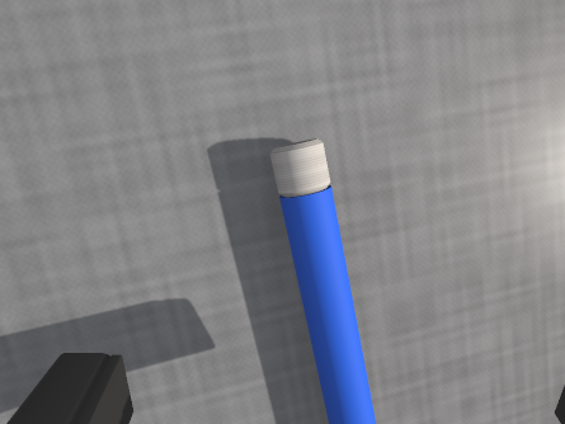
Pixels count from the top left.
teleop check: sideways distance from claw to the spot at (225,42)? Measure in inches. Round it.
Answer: left: 1 in
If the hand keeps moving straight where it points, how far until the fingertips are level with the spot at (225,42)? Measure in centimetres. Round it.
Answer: roughly 5 cm
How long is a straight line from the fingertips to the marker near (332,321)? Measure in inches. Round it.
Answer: roughly 1 in
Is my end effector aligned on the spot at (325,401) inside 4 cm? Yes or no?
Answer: yes
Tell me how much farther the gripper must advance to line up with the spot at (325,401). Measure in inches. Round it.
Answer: roughly 1 in
